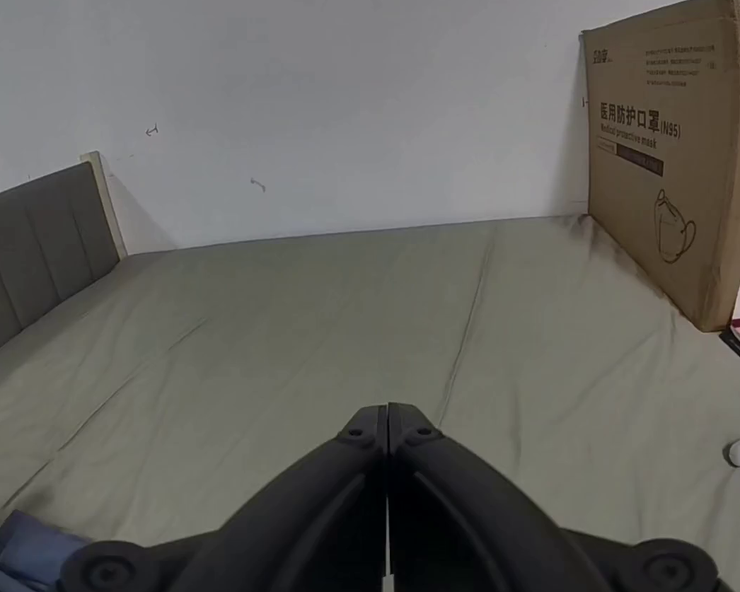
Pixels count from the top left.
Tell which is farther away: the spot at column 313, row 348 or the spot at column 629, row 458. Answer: The spot at column 313, row 348.
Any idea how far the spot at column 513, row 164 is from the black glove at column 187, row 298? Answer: I can't find the black glove in this picture.
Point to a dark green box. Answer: I'd need a view that shows the dark green box, and this one doesn't.
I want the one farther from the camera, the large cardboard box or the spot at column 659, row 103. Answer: The spot at column 659, row 103.
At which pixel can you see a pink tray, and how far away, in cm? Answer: The camera can't see the pink tray from here.
